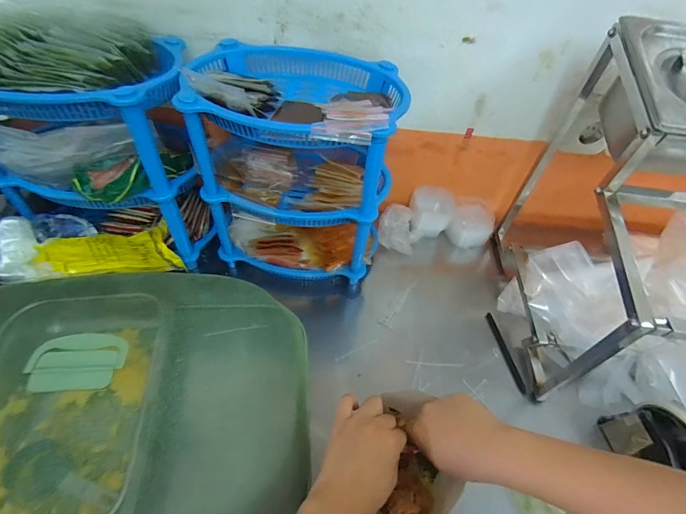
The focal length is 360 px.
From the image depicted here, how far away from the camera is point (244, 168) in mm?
544

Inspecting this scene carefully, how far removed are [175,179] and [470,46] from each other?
1.561 ft

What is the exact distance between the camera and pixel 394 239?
687mm

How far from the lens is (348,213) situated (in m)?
0.517

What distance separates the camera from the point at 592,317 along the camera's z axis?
0.585 metres

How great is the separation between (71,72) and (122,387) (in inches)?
15.43

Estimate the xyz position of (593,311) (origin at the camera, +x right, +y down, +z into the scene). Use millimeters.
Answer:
(411, 90, 589)

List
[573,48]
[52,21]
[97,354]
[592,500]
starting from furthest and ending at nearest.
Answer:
[573,48], [52,21], [97,354], [592,500]

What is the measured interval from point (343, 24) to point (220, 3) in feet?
0.563

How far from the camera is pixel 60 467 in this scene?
41.7cm

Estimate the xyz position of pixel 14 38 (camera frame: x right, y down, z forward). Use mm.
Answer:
(-392, -261, 428)

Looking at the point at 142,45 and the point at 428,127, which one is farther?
the point at 428,127

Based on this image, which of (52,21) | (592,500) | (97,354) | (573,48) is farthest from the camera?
(573,48)

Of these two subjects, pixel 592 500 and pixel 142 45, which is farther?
pixel 142 45

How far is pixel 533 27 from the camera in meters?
0.499

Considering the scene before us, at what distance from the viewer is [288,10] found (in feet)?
1.643

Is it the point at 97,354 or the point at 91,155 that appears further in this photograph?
the point at 91,155

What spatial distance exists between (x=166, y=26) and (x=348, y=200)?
0.354m

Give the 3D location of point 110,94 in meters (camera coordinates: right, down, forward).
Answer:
(-0.259, -0.181, 0.400)

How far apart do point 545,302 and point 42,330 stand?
73.7cm

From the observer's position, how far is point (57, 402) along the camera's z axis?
0.474m

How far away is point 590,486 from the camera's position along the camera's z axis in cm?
28.0

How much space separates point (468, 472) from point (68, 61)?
61.7cm
